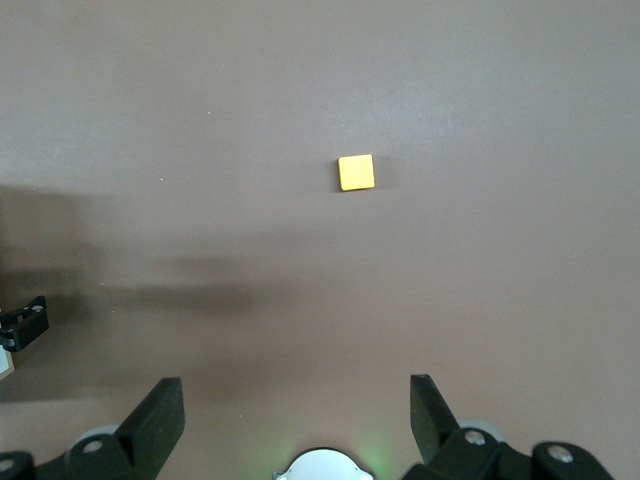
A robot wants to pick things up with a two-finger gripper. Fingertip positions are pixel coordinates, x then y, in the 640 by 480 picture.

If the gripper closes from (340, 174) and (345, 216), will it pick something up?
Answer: No

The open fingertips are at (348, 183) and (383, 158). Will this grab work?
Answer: No

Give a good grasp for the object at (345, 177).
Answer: [[333, 174], [377, 170]]

